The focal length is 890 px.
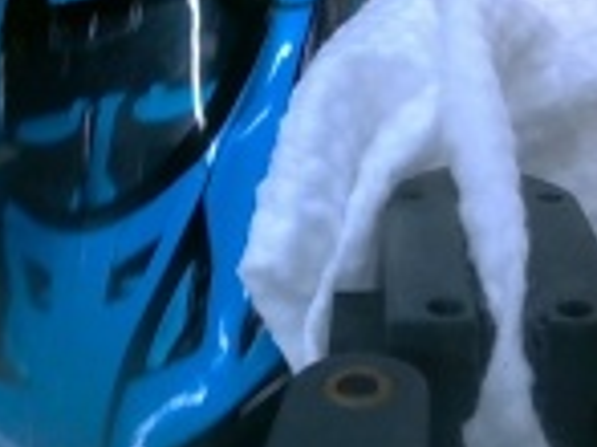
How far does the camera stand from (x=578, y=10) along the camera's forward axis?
0.325ft

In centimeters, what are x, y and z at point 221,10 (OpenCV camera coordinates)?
(-1.0, -2.9, 11.9)

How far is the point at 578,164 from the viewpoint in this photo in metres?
0.093

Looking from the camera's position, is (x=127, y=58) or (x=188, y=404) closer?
(x=188, y=404)

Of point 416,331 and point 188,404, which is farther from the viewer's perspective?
point 188,404

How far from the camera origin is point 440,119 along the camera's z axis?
0.084m

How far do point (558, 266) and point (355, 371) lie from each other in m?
0.021

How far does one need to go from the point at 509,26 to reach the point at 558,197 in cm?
2.0

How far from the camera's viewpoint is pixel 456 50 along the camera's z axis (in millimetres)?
85

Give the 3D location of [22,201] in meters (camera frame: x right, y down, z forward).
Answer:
(-0.036, -0.003, 0.122)

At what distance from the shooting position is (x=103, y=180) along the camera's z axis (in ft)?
0.383

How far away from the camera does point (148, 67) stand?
0.393ft

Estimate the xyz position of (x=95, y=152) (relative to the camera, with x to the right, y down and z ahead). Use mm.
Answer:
(-26, -9, 119)

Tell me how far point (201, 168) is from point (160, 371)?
0.093 ft

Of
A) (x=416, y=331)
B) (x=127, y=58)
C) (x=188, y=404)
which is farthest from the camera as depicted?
(x=127, y=58)

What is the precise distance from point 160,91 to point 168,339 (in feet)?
0.115

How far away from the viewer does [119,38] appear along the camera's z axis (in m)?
0.123

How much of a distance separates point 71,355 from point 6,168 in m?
0.024

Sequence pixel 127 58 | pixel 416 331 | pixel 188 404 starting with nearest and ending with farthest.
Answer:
pixel 416 331 < pixel 188 404 < pixel 127 58

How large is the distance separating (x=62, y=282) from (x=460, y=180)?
57mm

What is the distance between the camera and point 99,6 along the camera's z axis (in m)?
0.125

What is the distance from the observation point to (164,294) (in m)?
0.108
